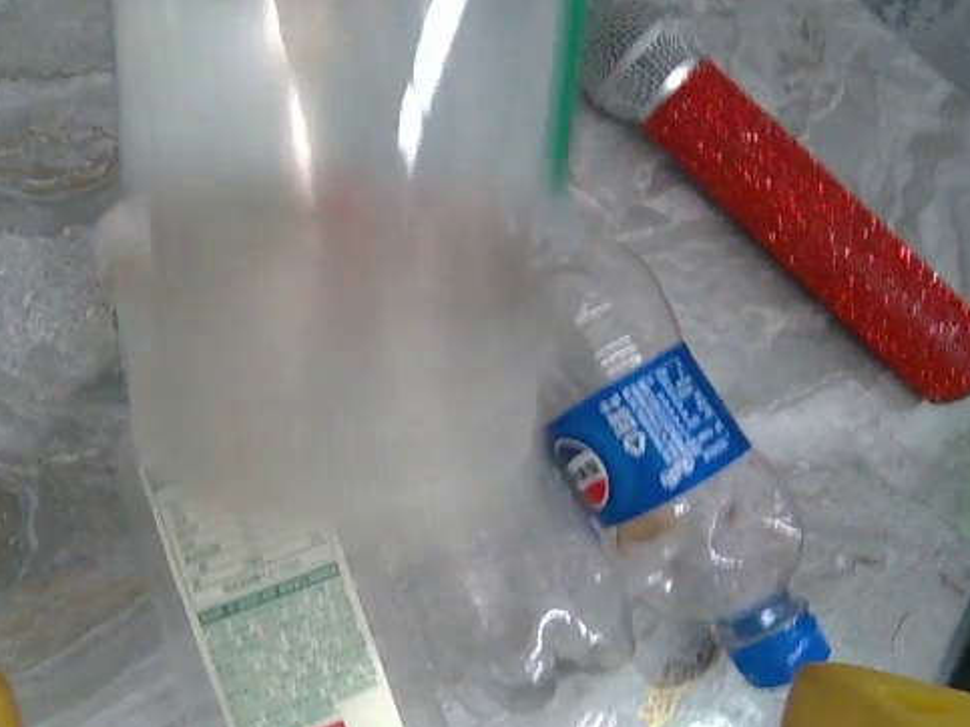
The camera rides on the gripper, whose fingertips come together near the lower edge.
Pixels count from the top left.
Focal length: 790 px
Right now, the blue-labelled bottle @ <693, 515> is 7.1 in from the gripper tips.
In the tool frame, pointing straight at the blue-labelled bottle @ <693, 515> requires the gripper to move down.
